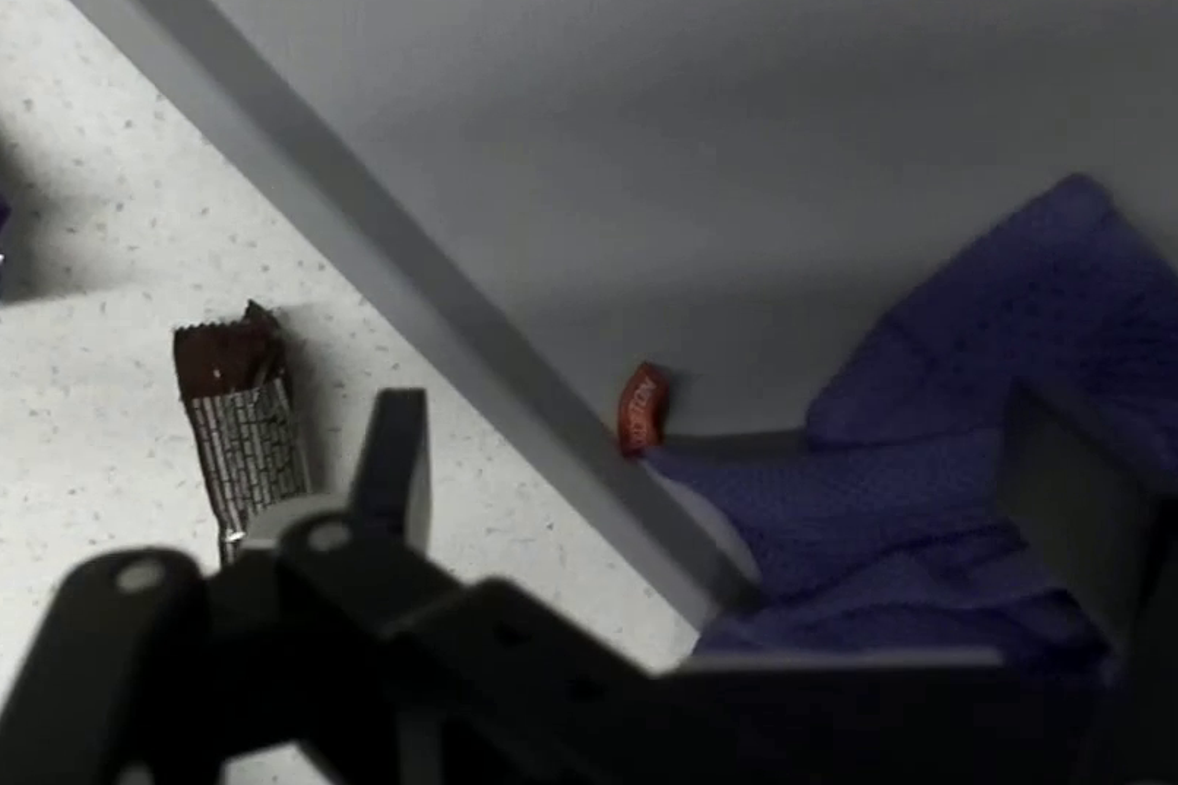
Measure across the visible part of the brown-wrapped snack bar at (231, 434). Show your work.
Real size ≈ 2.7 cm
Opposite edges: (196, 443), (295, 418)
Apparent size = √((295 − 196)² + (443 − 418)²) = 102 px
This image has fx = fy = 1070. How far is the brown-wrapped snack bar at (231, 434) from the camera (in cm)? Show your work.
Depth = focal length × real size / apparent size = 1070 × 2.7 / 102 = 28.3 cm
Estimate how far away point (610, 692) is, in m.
0.083
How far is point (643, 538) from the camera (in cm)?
31.9
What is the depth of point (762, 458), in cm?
31.6
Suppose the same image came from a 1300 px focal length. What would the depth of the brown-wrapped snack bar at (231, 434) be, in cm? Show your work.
Depth = focal length × real size / apparent size = 1300 × 2.7 / 102 = 34.4 cm
